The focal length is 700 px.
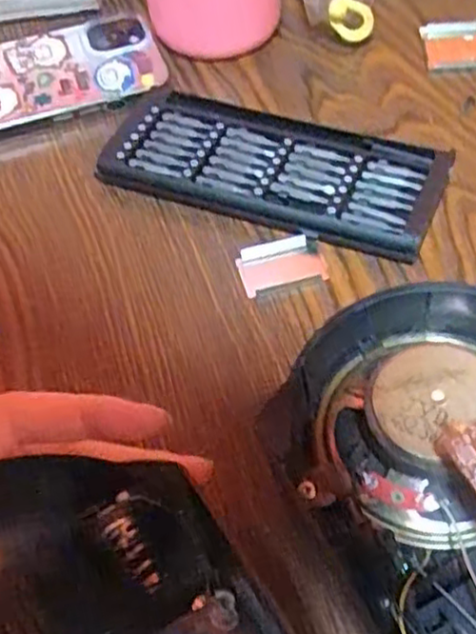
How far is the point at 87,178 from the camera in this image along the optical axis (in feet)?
1.131

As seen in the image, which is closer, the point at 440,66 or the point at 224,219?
the point at 224,219

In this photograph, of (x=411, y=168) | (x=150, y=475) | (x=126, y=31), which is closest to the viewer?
(x=150, y=475)

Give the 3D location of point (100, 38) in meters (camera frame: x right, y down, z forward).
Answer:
(-0.072, -0.145, 0.387)

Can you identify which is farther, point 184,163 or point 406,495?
point 184,163

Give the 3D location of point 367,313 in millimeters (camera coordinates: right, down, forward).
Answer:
(43, -1, 230)

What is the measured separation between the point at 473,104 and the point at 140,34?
176 mm

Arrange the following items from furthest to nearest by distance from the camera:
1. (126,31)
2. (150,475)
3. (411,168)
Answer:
(126,31)
(411,168)
(150,475)

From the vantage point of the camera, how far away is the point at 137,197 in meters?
0.338

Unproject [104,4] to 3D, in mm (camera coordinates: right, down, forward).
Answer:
(-75, -175, 416)

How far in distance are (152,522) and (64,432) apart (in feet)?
0.118

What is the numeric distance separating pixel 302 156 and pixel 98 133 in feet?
0.354

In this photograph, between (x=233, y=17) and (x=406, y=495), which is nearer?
(x=406, y=495)

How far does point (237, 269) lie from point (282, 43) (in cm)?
15.6

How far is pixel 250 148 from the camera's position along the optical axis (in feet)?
1.068

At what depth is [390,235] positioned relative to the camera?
0.958ft

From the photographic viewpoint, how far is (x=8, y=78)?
0.382 metres

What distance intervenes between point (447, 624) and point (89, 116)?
291 mm

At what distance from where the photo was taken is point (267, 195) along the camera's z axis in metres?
0.310

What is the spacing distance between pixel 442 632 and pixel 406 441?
0.052 meters

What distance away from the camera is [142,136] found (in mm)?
334

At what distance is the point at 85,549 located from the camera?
0.198 meters

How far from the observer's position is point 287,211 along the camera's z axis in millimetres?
306
